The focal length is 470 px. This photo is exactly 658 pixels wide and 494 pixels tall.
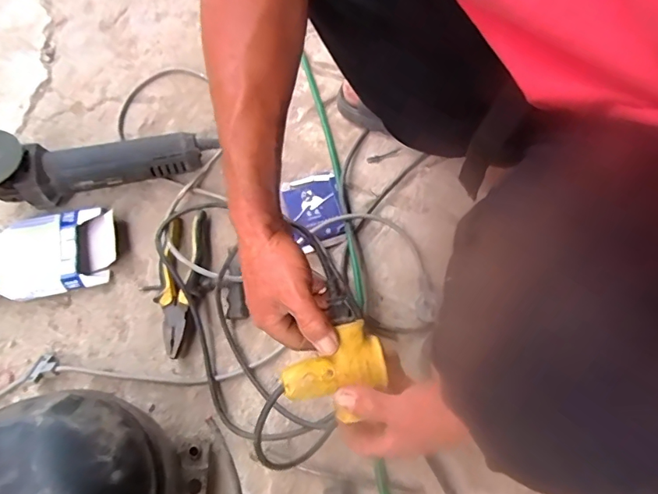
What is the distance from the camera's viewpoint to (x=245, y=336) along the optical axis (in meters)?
0.589

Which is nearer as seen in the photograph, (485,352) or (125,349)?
(485,352)

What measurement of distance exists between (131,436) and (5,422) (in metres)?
0.094

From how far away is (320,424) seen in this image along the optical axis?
0.525m

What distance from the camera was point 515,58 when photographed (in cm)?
28.7

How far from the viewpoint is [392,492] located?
1.707ft

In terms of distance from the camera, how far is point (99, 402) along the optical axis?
41.9 cm

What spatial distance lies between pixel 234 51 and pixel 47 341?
0.455 metres

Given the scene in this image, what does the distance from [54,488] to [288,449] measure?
0.255 meters

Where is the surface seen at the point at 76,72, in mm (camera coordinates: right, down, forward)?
(-398, -277, 751)

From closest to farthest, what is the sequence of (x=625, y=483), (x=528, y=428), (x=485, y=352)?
(x=625, y=483) < (x=528, y=428) < (x=485, y=352)

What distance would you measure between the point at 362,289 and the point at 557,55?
1.312 feet

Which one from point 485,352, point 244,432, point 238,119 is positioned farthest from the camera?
point 244,432

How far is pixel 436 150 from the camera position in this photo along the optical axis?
2.202ft

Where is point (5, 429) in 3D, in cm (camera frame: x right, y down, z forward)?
(-25.2, 14.2, 37.3)

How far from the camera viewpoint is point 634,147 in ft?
0.801

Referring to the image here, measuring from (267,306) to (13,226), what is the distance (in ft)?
1.423

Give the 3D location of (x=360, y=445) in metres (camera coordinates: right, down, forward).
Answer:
(0.029, 0.180, 0.428)

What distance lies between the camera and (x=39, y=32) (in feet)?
2.599

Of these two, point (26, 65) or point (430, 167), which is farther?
point (26, 65)

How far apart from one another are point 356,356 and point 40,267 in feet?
1.437

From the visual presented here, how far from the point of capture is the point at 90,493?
357 mm

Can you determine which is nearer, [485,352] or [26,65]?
[485,352]
